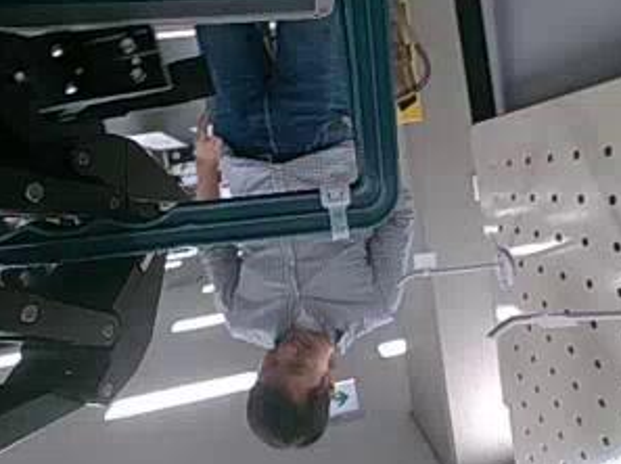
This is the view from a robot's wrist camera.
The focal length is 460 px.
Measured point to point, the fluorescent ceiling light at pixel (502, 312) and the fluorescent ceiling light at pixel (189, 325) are 3147 mm apart.
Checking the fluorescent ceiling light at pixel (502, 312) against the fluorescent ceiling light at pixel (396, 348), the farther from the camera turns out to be the fluorescent ceiling light at pixel (396, 348).
